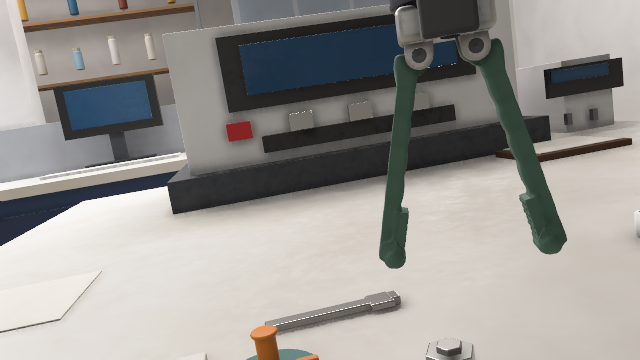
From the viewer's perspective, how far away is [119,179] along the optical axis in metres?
2.812

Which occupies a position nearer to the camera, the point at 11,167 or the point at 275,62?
the point at 275,62

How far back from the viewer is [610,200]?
0.815m

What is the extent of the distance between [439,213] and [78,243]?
0.842m

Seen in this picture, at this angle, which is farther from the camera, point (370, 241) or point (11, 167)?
point (11, 167)

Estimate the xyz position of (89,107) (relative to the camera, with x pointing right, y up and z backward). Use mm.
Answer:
(-1560, 491, -3318)

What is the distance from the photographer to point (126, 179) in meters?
2.819

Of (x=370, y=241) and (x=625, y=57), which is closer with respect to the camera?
(x=370, y=241)

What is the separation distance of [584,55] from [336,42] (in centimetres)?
236.9

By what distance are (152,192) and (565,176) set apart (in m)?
1.479

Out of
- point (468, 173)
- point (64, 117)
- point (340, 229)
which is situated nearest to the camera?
point (340, 229)

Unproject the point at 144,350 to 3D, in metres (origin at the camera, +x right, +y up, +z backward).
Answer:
(-0.191, -0.185, -0.532)

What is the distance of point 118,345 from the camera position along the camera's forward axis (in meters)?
0.556

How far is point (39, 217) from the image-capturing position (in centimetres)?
279.6

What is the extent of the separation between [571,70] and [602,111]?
8.09 inches

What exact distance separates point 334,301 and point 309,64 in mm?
953

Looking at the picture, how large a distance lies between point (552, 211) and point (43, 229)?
1.502 metres

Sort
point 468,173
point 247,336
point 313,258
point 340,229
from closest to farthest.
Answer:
point 247,336, point 313,258, point 340,229, point 468,173

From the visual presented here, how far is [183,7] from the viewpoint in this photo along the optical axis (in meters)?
4.172

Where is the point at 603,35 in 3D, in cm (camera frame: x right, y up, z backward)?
(168.5, 85.9, -291.3)

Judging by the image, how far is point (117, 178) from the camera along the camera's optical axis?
280.9cm

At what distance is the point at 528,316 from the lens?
472 mm

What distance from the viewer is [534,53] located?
358.2 cm
